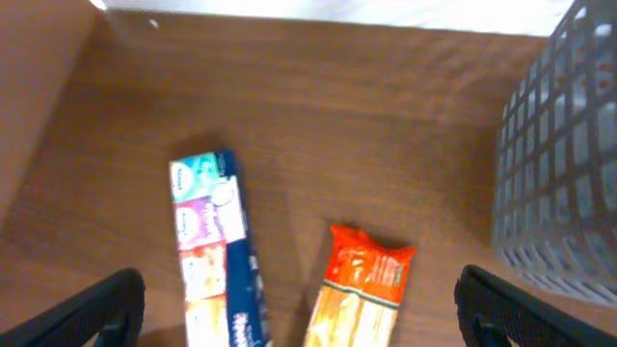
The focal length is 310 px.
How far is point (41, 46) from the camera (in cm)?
46.3
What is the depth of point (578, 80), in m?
0.209
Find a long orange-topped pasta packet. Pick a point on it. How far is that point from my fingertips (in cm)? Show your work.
Where the fingertips would meet: at (306, 284), depth ≈ 9.5 cm
Long orange-topped pasta packet: at (362, 288), depth ≈ 32.5 cm
Forward = object depth − fingertip depth = 32.5 − 9.5 = 23.0 cm
Right of the fingertips ≈ 5.7 cm
Down from the fingertips ≈ 8.6 cm
Straight-line distance = √(forward² + right² + down²) = √(23.0² + 5.7² + 8.6²) = 25.2 cm
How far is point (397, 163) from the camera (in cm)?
40.0
